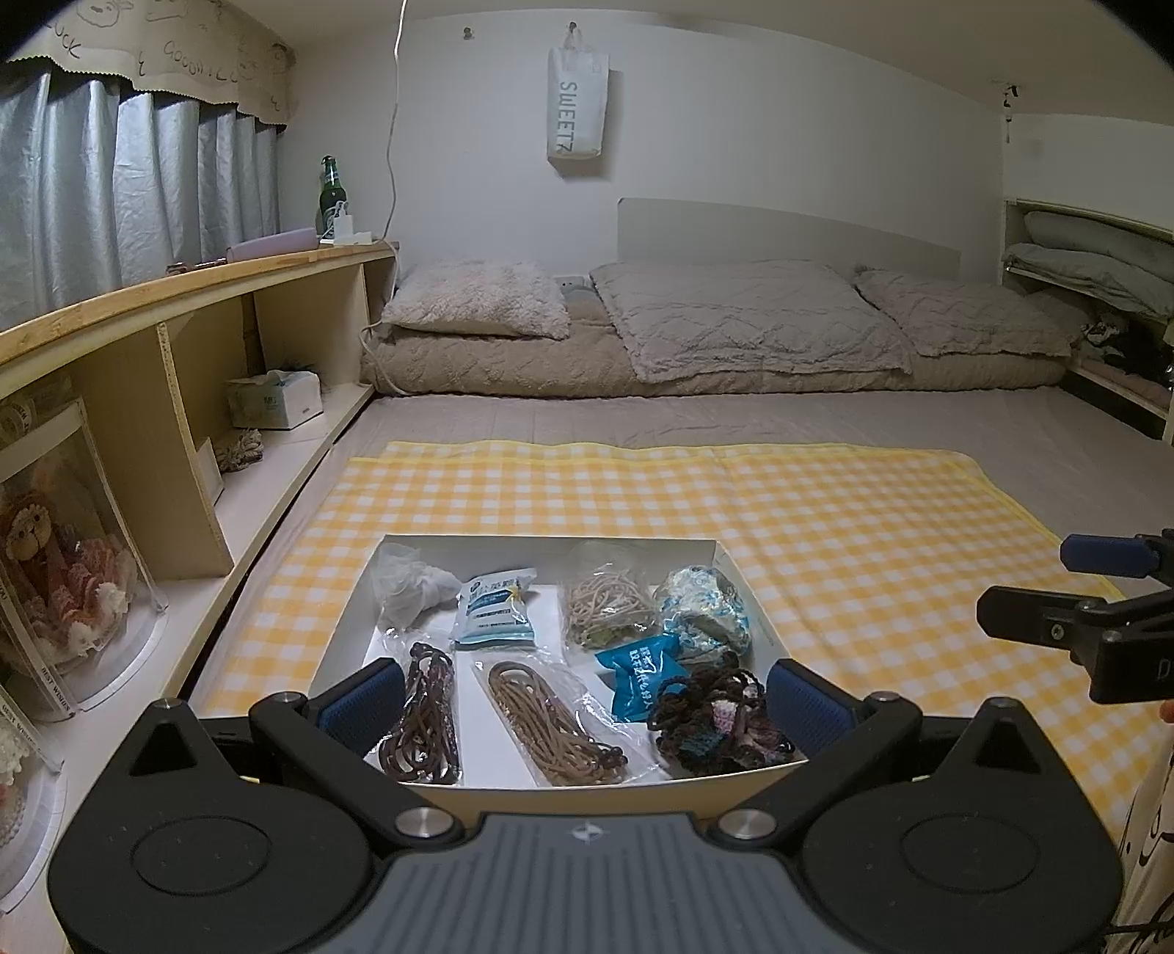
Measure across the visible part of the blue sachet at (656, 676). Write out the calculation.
Actual span ≈ 5.4 cm
Opposite edges: (613, 689), (684, 668)
Span in pixels = √((684 − 613)² + (689 − 668)²) = 74 px
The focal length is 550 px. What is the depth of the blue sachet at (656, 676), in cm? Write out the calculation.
Depth = focal length × actual span ÷ span in pixels = 550 × 5.4 ÷ 74 = 40.1 cm
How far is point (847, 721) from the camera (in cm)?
9.3
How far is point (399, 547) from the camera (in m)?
0.483
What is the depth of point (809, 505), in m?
0.674
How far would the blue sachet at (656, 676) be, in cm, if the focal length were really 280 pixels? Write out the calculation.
Depth = focal length × actual span ÷ span in pixels = 280 × 5.4 ÷ 74 = 20.4 cm
